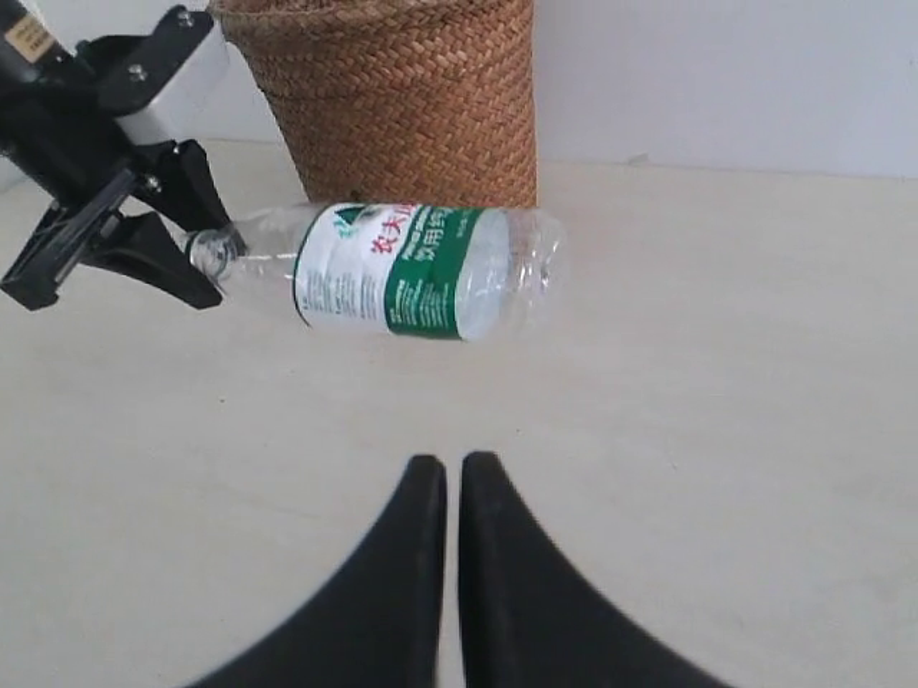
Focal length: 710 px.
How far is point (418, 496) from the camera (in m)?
0.099
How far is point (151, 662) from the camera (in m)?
0.385
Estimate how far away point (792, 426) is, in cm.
42.7
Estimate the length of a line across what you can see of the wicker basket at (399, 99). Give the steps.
Real size ~ 19.9 cm
Edge pixels: (270, 103), (532, 103)
Size in pixels = 532 - 270 = 262 px
